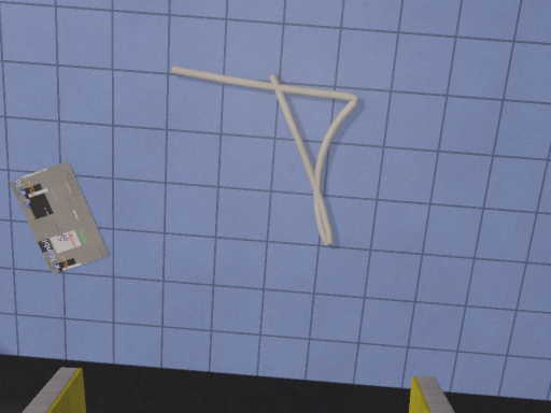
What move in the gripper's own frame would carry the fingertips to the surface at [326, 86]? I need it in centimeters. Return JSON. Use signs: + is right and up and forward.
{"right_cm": 4.1, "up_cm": 8.1, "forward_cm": 28.4}
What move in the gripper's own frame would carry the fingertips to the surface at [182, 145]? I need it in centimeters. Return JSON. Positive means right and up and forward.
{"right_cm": -7.3, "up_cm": 3.5, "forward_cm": 28.6}
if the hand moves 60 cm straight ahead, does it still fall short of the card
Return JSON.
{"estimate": false}
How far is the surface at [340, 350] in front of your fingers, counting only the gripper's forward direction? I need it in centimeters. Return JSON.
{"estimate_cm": 28.6}
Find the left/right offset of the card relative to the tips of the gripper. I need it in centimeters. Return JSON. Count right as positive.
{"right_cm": -17.9}
